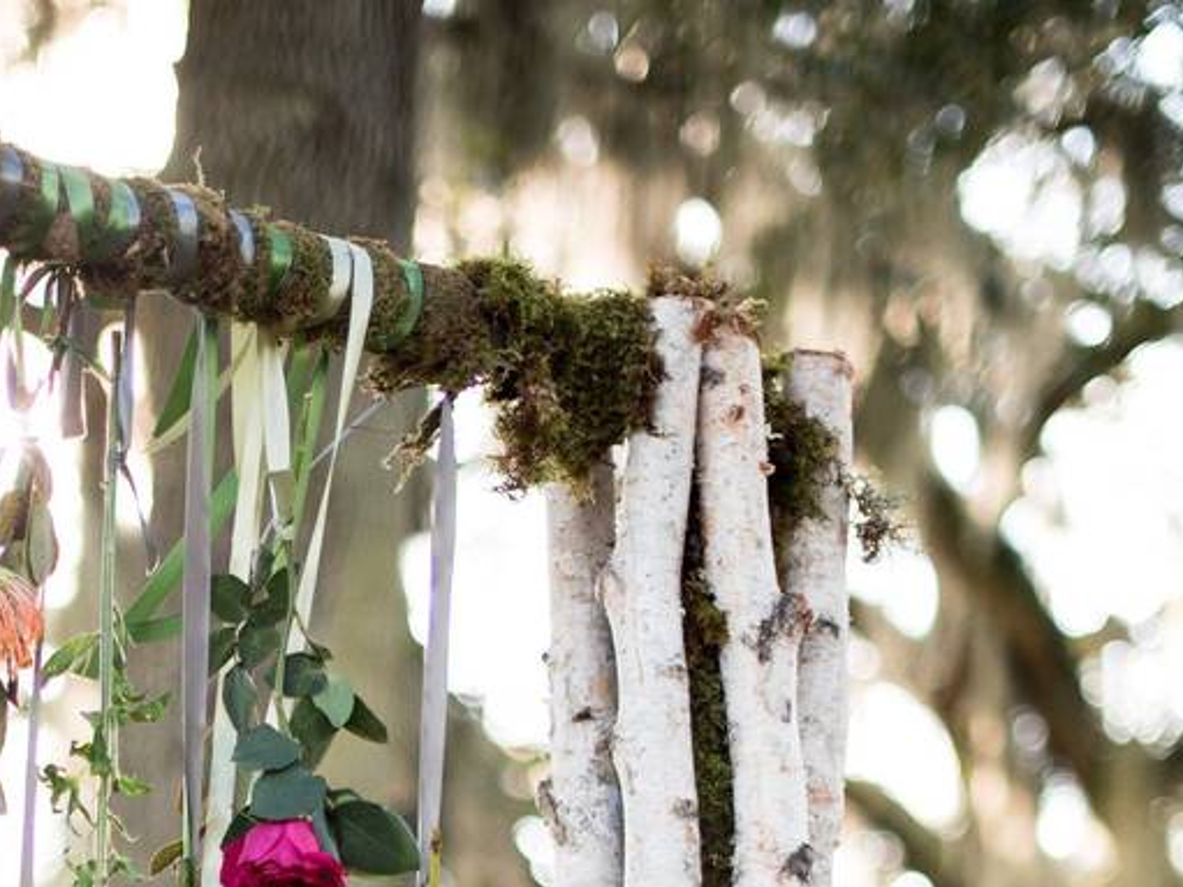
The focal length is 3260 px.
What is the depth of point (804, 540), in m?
1.76
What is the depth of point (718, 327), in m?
1.75
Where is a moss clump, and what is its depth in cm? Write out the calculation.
Pixel: (561, 369)
Edges: (526, 265), (589, 475)
Apparent span = sqrt((589 - 526)**2 + (475 - 265)**2) = 219 px
Actual span ~ 11.7 cm
Distance = focal length * actual span / apparent span = 3260 * 11.7 / 219 = 174.2 cm
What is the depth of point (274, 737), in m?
1.58
